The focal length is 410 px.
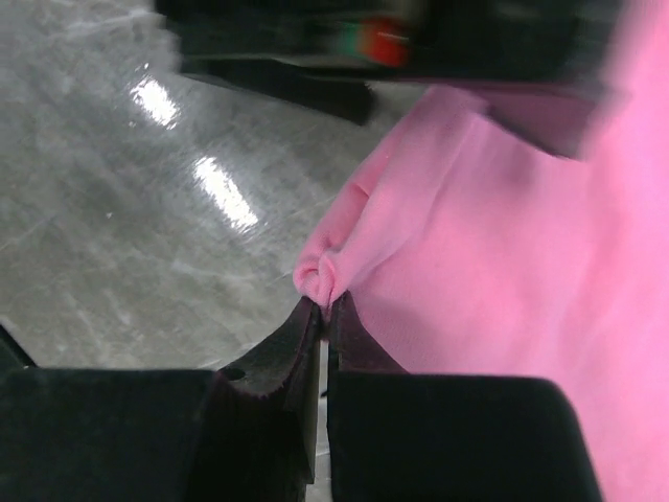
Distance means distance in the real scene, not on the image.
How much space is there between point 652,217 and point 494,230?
66 millimetres

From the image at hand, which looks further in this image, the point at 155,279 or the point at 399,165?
the point at 155,279

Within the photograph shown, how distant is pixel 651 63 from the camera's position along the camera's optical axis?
0.153m

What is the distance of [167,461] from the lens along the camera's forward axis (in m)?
0.030

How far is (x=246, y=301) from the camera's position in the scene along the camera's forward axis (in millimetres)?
200

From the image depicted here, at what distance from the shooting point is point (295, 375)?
7.6 cm

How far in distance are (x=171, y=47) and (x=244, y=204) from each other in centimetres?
7.7

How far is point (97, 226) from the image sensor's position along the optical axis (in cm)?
19.6

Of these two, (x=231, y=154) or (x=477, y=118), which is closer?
(x=477, y=118)

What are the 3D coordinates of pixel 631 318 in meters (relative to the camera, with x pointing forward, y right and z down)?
(0.173, 0.123, 0.029)

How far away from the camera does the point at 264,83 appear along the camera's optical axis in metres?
0.145

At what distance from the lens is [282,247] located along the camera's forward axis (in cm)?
19.6

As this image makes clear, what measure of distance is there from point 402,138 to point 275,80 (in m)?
0.051

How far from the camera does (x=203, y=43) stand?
9.5 cm

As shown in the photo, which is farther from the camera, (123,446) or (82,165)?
(82,165)

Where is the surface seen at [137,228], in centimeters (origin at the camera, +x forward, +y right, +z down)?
(19.5, -9.8, -1.0)

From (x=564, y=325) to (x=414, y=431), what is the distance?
16.8 centimetres
